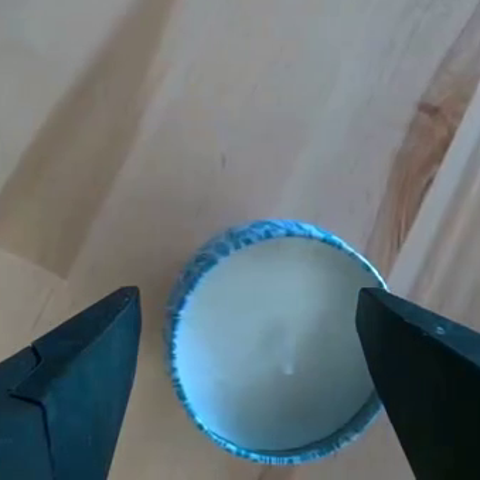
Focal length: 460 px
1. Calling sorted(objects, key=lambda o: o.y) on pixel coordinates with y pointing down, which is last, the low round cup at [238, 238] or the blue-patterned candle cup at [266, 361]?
the blue-patterned candle cup
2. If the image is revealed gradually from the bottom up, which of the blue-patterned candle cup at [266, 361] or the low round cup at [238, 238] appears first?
the blue-patterned candle cup
